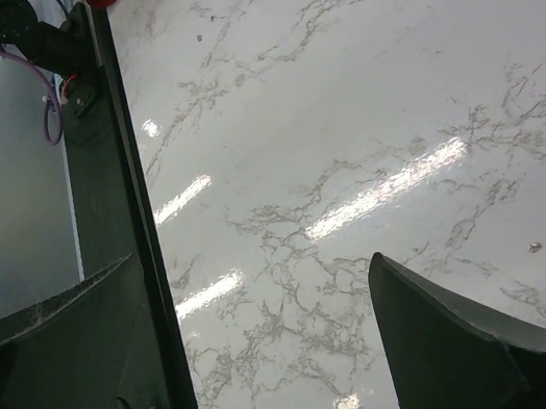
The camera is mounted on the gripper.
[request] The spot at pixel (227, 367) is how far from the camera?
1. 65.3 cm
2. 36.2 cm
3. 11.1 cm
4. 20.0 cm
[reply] 2. 36.2 cm
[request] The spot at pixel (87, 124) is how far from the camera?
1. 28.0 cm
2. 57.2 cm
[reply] 2. 57.2 cm
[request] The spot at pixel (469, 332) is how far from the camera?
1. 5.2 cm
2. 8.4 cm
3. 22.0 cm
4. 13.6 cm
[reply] 2. 8.4 cm
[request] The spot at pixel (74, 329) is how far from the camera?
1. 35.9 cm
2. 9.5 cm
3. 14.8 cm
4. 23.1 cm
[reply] 2. 9.5 cm
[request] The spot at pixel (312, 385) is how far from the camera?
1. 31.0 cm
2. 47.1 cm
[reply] 1. 31.0 cm
